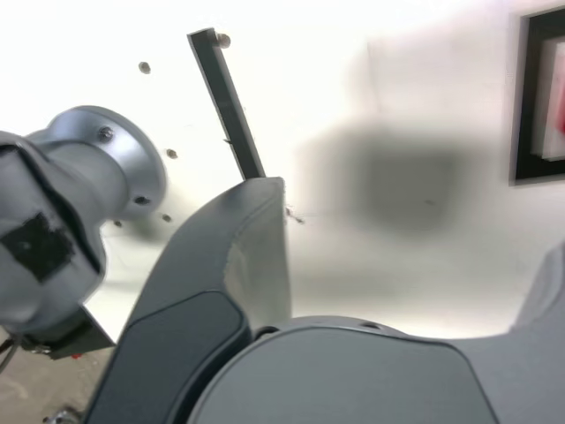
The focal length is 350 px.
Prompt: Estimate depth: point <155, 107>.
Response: Point <155, 107> sits about 25.9 centimeters away.

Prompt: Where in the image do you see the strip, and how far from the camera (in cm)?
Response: <228, 101>, 24.4 centimeters

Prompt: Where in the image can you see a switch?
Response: I can't spot any switch.

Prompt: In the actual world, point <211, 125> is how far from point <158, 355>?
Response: I get 21.6 centimeters.

